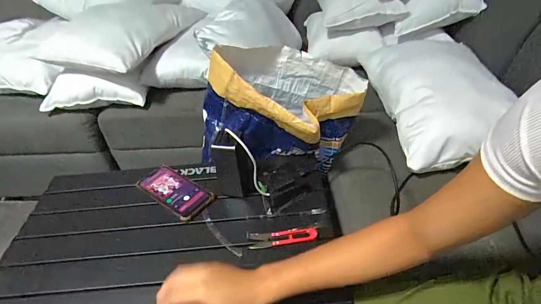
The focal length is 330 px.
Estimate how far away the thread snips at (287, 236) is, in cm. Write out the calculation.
Edge pixels: (248, 239), (318, 232)
Actual span parallel to the image plane ≈ 12.3 cm
Span in pixels = √((318 − 248)² + (239 − 232)²) = 70 px
Distance = focal length × actual span / span in pixels = 330 × 12.3 / 70 = 58.0 cm
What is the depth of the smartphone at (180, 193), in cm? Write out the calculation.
Edge pixels: (152, 172), (202, 210)
Actual span parallel to the image plane ≈ 12.9 cm
Span in pixels = √((202 − 152)² + (210 − 172)²) = 63 px
Distance = focal length × actual span / span in pixels = 330 × 12.9 / 63 = 67.6 cm
